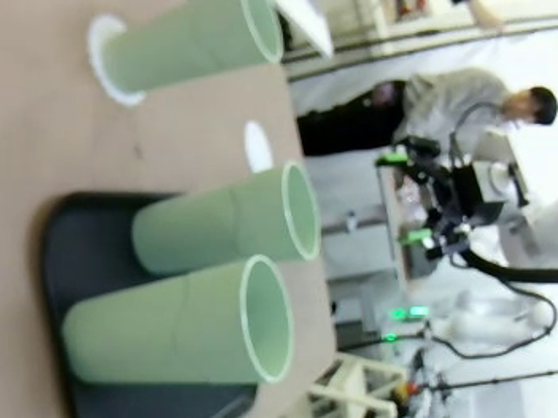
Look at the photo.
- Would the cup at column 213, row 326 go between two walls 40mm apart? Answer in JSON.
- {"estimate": false}
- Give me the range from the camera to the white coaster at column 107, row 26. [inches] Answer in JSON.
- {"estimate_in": 21.3}
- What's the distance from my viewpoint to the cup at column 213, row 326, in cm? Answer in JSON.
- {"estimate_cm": 36.5}
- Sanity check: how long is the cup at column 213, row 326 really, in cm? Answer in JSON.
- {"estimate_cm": 17.1}
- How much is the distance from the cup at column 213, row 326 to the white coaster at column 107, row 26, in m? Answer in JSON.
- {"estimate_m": 0.361}
